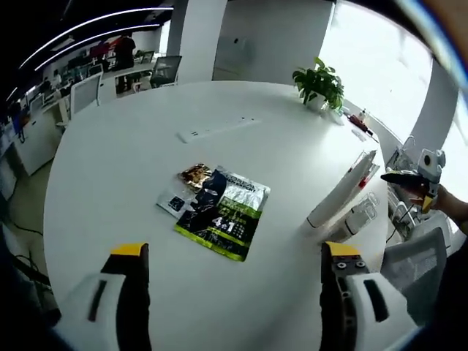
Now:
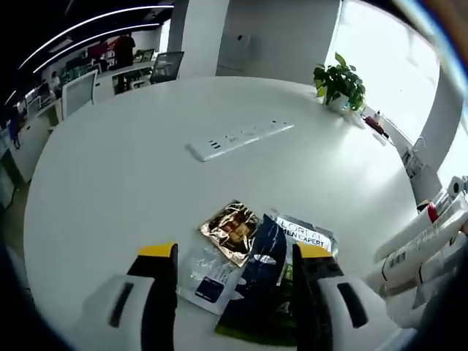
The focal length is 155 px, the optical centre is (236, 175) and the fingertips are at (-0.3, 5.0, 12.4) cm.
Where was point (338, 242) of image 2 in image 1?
[271, 194]
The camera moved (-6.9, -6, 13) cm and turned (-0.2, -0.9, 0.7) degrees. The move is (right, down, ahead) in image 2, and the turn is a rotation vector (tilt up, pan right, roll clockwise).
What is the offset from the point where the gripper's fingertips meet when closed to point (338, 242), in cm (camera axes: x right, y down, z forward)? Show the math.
In image 1: (271, 194)
Lens distortion: too large to triangulate
Depth by eye ≈ 16.8 cm
Right of the camera ≈ 14.4 cm
Down from the camera ≈ 9.4 cm
From the fingertips = (right, down, depth) - fingertips = (14.4, 9.4, 16.8) - (-0.3, 5.0, 12.4) = (14.7, 4.4, 4.4) cm
Between the fingers? no
